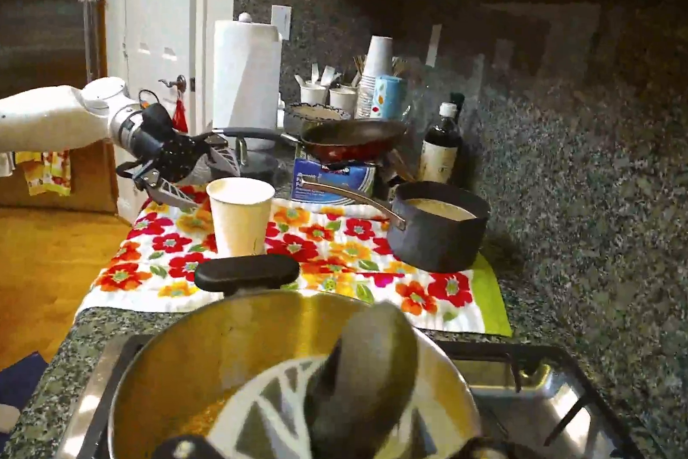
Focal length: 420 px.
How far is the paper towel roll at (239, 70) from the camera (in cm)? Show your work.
True span ≈ 14.9 cm
Opposite edges: (214, 69), (279, 72)
Span in the image = √((279 − 214)² + (72 − 69)²) = 65 px
Depth = focal length × true span / span in the image = 420 × 14.9 / 65 = 96.3 cm
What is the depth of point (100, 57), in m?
2.029
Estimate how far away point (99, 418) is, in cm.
31.9
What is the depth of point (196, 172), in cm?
70.7
